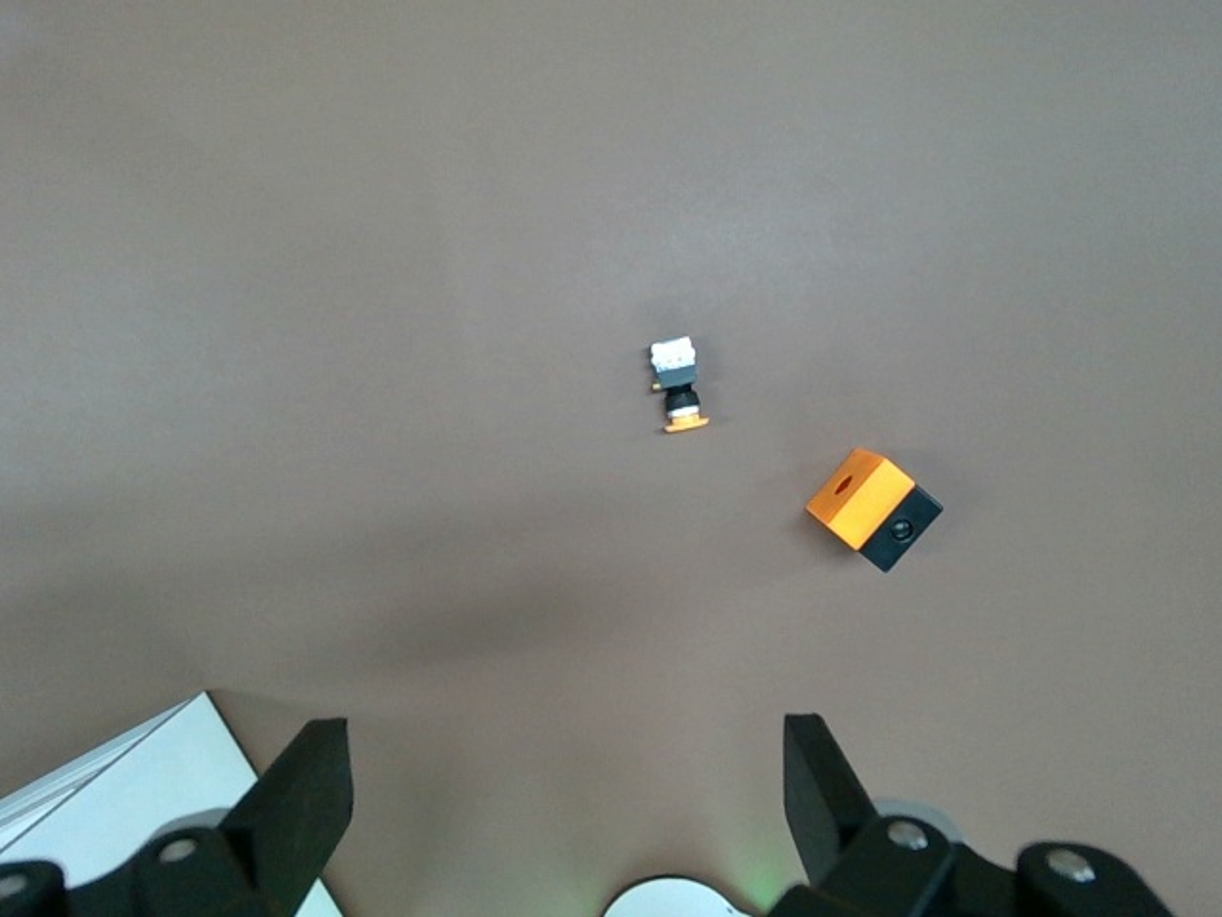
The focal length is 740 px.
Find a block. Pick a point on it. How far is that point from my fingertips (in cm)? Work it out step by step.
Where the fingertips would meet: at (566, 730), depth ~ 16.4 cm
Block: at (871, 505), depth ~ 58.5 cm
Forward = object depth - fingertip depth = 58.5 - 16.4 = 42.1 cm
Right of the fingertips ~ 21.4 cm
Down from the fingertips ~ -2.5 cm
Straight-line distance = sqrt(forward**2 + right**2 + down**2) = sqrt(42.1**2 + 21.4**2 + (-2.5)**2) = 47.3 cm
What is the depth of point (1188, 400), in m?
0.642
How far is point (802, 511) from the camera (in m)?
0.661
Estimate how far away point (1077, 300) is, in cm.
63.1
